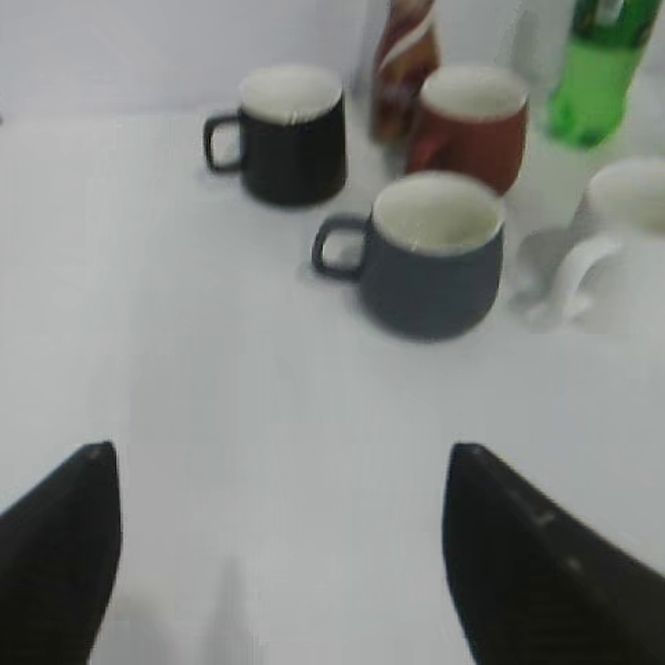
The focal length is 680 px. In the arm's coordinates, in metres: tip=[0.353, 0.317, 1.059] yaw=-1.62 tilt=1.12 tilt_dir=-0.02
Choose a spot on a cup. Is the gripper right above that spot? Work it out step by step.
Cup: pixel (427, 255)
Where the gripper would land: below the image
Error right in the image ≈ 0.082 m
Error up in the image ≈ 0.231 m
Image right, in the arm's axes = (cos(yaw), sin(yaw)) = (cos(-1.62), sin(-1.62)) = (-0.049, -0.999)
Image up, in the arm's axes = (-sin(yaw), cos(yaw)) = (0.999, -0.049)
Move = error right × image right + error up × image up = 0.082 × (-0.049, -0.999) + 0.231 × (0.999, -0.049) = (0.227, -0.093) m
Target = tip + move = (0.353, 0.317) + (0.227, -0.093) = (0.580, 0.224) m
Length of the move = √(0.227² + (-0.093)²) = 0.245 m
Lined up (within 0.02 m)? 0.245 ≥ 0.02, so no
